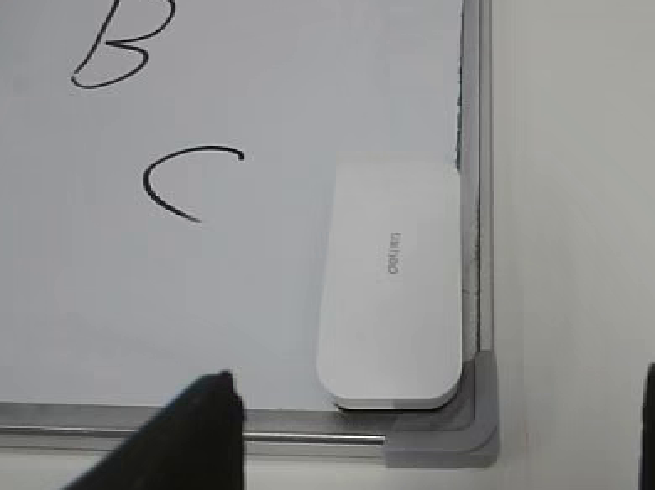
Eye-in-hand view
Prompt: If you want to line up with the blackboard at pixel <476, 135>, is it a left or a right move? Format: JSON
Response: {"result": "right"}

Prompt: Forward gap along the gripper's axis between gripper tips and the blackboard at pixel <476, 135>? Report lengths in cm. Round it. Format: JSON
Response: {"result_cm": 34}

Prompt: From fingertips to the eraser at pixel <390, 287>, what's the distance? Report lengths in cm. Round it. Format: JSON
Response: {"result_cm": 25}

